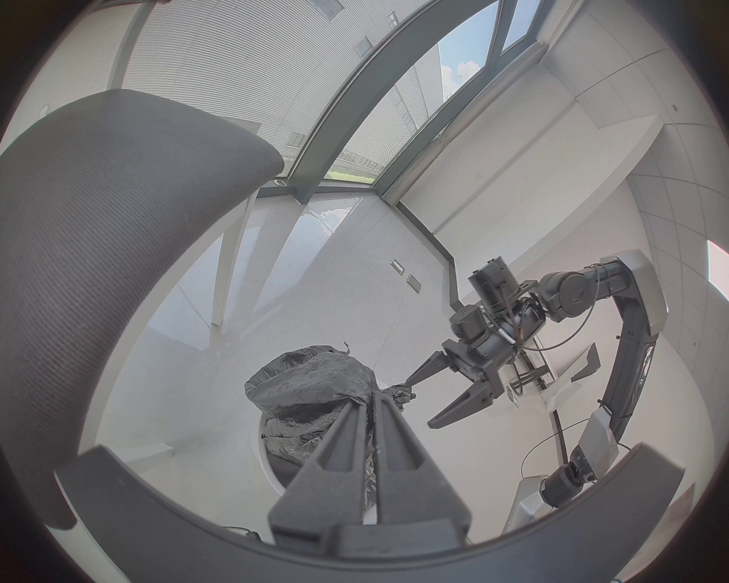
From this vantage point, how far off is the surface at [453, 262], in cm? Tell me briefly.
Along the camera's viewing axis, the surface at [453, 262] is 228.3 centimeters out.
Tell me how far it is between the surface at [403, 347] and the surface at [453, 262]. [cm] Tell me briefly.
Straight-line distance, the surface at [403, 347] to the surface at [453, 262]: 180.0 centimeters.
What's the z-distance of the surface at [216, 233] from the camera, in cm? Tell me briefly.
The distance between the lens and the surface at [216, 233] is 17.7 centimeters.
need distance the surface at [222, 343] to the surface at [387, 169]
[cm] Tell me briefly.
A string stretched from the surface at [222, 343] to the surface at [387, 169] would measure 228.2 centimeters.
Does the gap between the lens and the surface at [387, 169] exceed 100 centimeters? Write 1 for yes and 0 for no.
1
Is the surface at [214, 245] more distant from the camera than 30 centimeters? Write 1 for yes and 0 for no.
1
